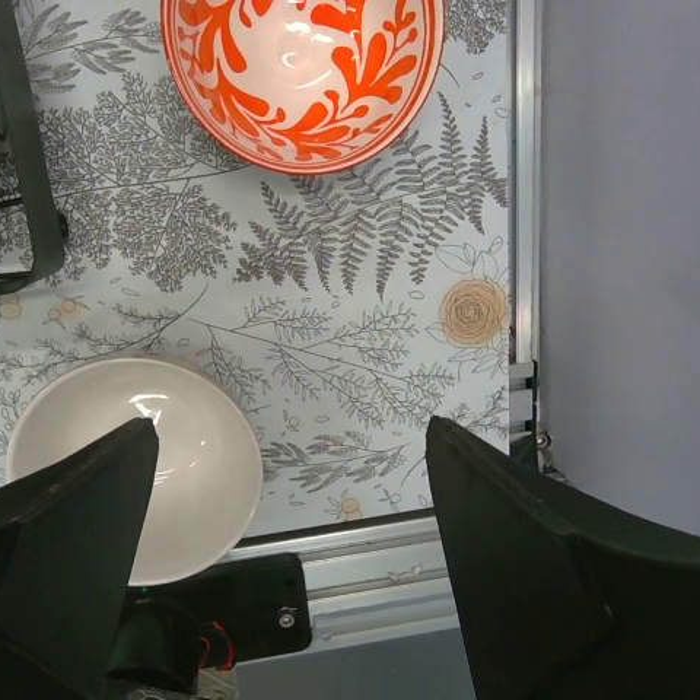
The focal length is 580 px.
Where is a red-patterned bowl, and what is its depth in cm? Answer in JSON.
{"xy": [305, 86], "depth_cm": 27.3}
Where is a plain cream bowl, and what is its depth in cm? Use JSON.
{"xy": [209, 470], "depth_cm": 31.6}
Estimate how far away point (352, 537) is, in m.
0.363
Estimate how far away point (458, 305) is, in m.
0.329
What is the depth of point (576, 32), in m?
0.298
